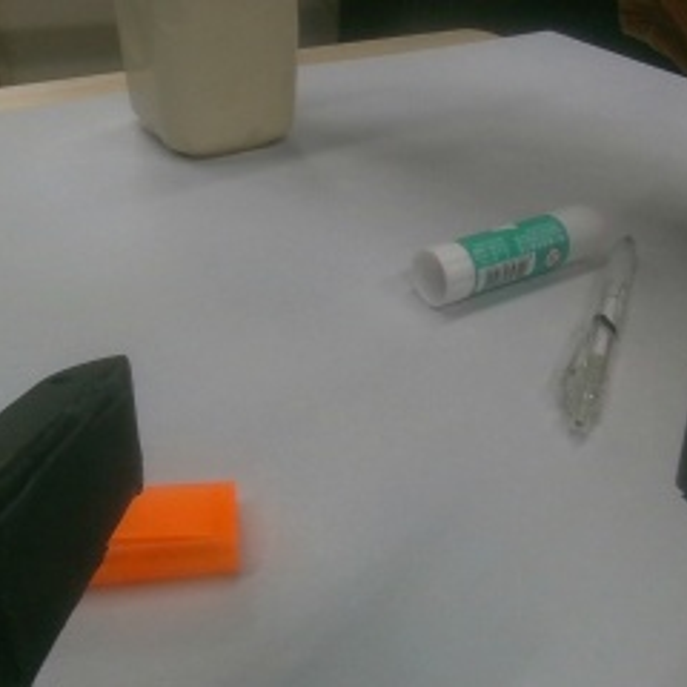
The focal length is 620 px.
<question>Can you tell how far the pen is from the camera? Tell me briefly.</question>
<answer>Maybe 233 millimetres.</answer>
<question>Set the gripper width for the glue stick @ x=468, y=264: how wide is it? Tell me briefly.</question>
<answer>Maybe 25 millimetres.</answer>
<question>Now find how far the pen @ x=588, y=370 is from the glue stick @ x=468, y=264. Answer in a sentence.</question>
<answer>I'd say 64 millimetres.</answer>
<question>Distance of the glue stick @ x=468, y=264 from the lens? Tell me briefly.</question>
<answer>Somewhere near 257 millimetres.</answer>
